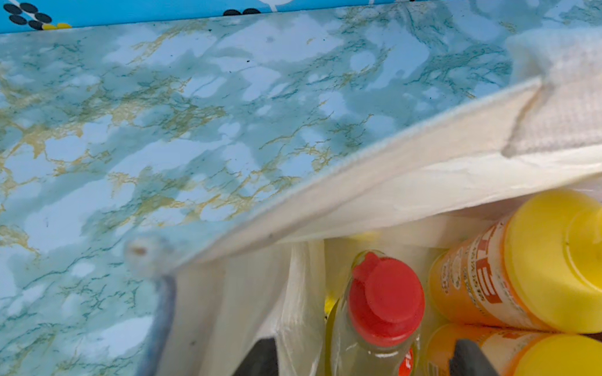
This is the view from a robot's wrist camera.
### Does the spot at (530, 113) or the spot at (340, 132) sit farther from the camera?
Of the spot at (530, 113) and the spot at (340, 132), the camera is farther from the spot at (340, 132).

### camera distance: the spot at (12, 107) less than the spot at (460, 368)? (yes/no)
No

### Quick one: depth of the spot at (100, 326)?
From the viewpoint of this photo, the spot at (100, 326) is 35.3 centimeters away.

